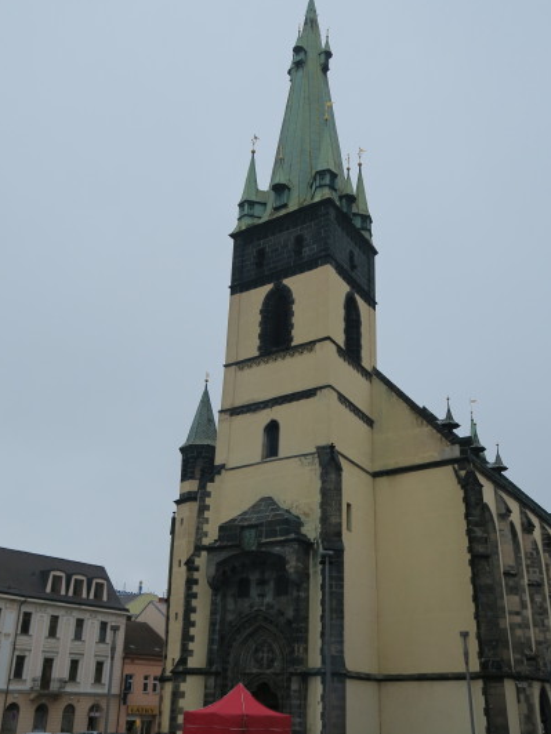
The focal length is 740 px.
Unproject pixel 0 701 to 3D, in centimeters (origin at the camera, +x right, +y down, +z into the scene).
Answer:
(-1690, 2060, 4541)

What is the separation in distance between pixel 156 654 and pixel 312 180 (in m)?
41.8

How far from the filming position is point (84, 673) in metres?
51.1

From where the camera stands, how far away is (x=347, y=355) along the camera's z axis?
33.3 meters

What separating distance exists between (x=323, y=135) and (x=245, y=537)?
2084 centimetres

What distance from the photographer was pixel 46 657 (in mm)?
48939

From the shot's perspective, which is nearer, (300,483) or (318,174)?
(300,483)

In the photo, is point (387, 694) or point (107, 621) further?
point (107, 621)

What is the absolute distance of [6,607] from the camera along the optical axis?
155ft

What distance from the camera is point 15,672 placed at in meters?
46.8

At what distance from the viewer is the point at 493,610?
88.7 ft

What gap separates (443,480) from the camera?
30.2 meters

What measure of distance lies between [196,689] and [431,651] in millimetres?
9090

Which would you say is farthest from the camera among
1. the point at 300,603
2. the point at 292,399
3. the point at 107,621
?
the point at 107,621

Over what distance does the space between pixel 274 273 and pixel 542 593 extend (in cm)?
2115

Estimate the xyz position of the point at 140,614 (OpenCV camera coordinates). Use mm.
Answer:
(-12977, 23787, 70757)

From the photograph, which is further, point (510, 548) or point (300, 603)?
point (510, 548)

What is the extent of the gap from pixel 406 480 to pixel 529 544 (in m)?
10.8

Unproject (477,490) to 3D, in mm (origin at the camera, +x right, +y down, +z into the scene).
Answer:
(8014, 4908, 29118)

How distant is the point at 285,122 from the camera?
137 feet

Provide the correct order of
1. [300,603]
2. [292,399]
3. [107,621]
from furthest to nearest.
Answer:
[107,621] → [292,399] → [300,603]

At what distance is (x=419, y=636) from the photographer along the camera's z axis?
28346mm

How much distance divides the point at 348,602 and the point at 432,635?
360 cm
